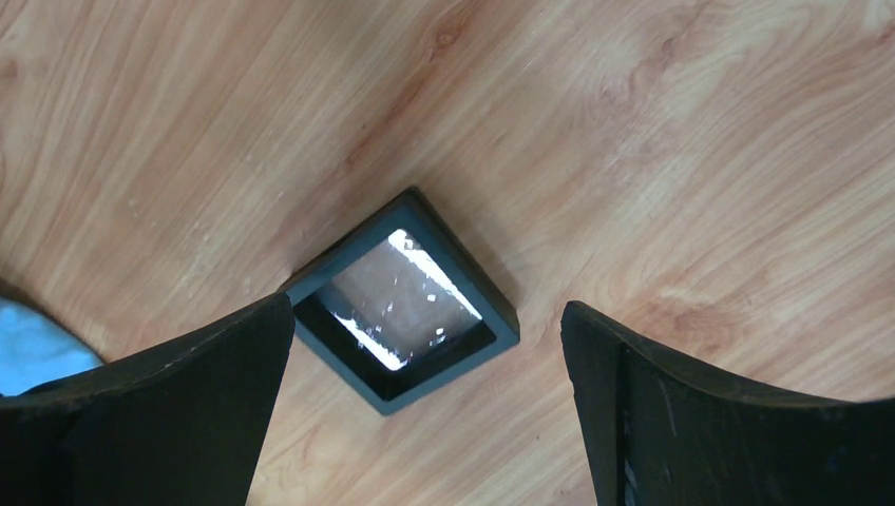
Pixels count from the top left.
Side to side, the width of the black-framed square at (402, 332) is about 0.070 m.
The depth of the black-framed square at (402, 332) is 0.184 m.
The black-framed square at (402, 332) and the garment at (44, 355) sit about 0.164 m from each other.
